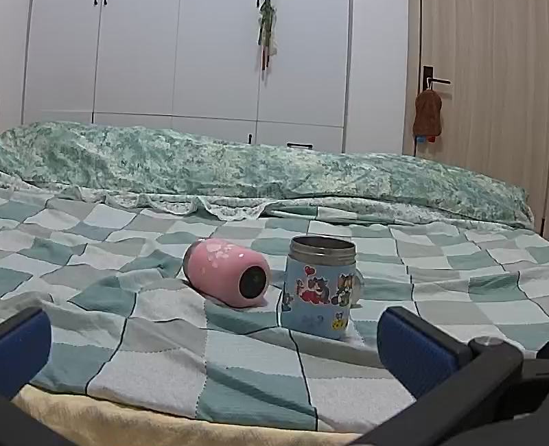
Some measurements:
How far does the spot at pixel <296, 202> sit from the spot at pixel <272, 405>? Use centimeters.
90.6

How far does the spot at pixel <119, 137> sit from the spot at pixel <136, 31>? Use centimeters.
116.7

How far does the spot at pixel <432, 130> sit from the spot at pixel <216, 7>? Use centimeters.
123.6

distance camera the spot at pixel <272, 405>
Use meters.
0.428

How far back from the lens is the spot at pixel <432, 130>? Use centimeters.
243.3

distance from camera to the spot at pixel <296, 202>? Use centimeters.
130.8

